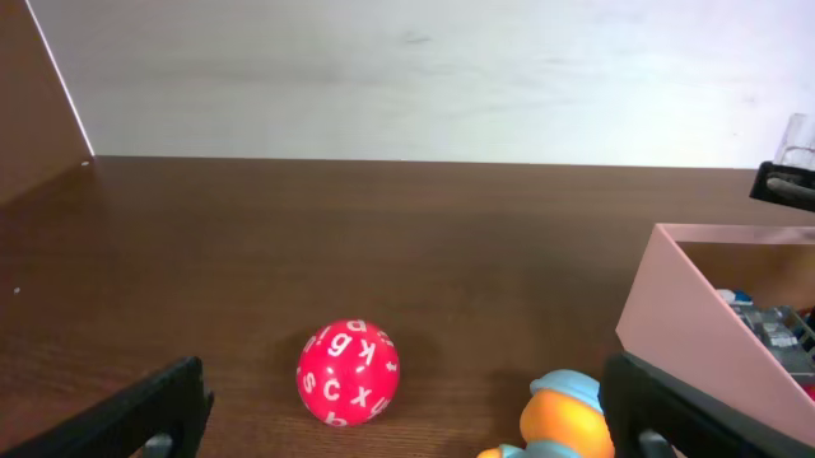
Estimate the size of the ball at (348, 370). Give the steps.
Actual size: about 6.0 cm
Opposite edges: (348, 321), (348, 425)
Size in pixels = 425 - 321 = 104 px
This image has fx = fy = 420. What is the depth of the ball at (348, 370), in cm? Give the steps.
Distance from the camera = focal length * actual size / size in pixels = 420 * 6.0 / 104 = 24.2 cm
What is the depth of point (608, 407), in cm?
9.3
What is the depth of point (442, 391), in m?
0.285
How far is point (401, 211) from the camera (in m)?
0.497
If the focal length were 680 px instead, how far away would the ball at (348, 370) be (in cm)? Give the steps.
Distance from the camera = focal length * actual size / size in pixels = 680 * 6.0 / 104 = 39.2 cm
